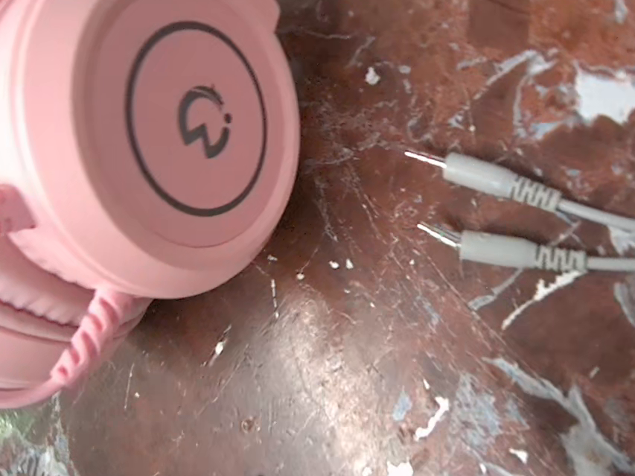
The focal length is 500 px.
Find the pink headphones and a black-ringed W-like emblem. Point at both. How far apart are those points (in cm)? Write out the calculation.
Pink headphones: pixel (77, 176), depth ≈ 11.7 cm
Black-ringed W-like emblem: pixel (192, 132), depth ≈ 14.4 cm
Offset in the image plane ≈ 2.3 cm
Depth offset = 14.4 - 11.7 = 2.7 cm
Straight-line distance = √(offset in the image plane² + depth offset²) = √(2.3² + 2.7²) = 3.5 cm
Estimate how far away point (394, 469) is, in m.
0.159
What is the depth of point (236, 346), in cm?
19.5
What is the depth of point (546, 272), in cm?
14.7
